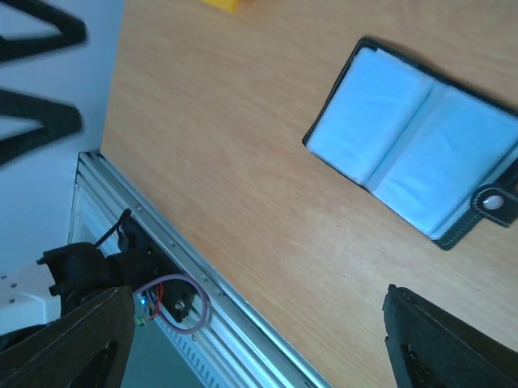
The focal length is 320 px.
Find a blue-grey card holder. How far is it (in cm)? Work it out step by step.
Location: (430, 145)
Endpoints: (392, 209), (462, 84)
Size in the image = √((462 − 392)² + (209 − 84)²) = 143 px
Actual size ≈ 10.2 cm
Depth = focal length × actual size / size in the image = 320 × 10.2 / 143 = 22.8 cm
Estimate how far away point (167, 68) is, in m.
0.44
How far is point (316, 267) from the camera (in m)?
0.32
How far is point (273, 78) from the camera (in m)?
0.33
